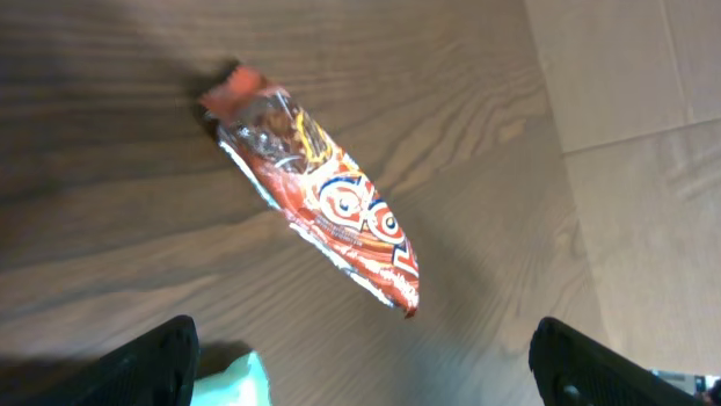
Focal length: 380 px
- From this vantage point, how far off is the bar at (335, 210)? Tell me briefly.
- The camera is 20.0 centimeters from the bar at (335, 210).
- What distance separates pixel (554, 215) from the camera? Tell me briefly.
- The camera is 54.3 centimeters from pixel (554, 215).
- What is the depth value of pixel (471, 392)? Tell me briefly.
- 30.7 centimeters.
